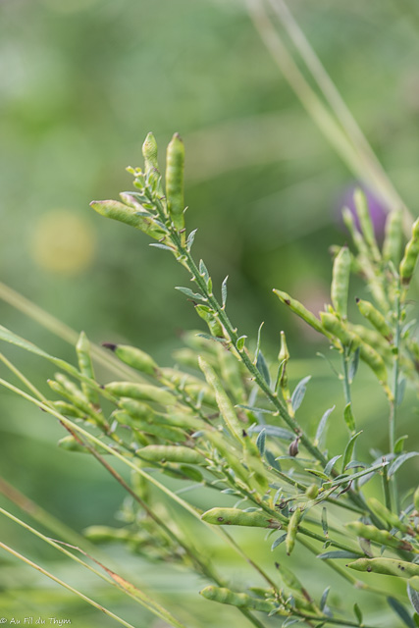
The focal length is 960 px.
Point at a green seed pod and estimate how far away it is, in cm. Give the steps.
Location: (175, 181)
Edge pixels: (175, 133), (178, 230)
Apparent span = √((178 - 175)² + (230 - 133)²) = 97 px
True span ≈ 2.5 cm
Depth = focal length · true span / apparent span = 960 · 2.5 / 97 = 24.7 cm
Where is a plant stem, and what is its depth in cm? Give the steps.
Location: (248, 364)
Edge pixels: (157, 205), (375, 523)
Apparent span = √((375 - 157)² + (523 - 205)²) = 386 px
True span ≈ 9.9 cm
Depth = focal length · true span / apparent span = 960 · 9.9 / 386 = 24.6 cm
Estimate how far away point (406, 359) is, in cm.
31.9
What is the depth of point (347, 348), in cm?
28.2
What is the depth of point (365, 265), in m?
0.33
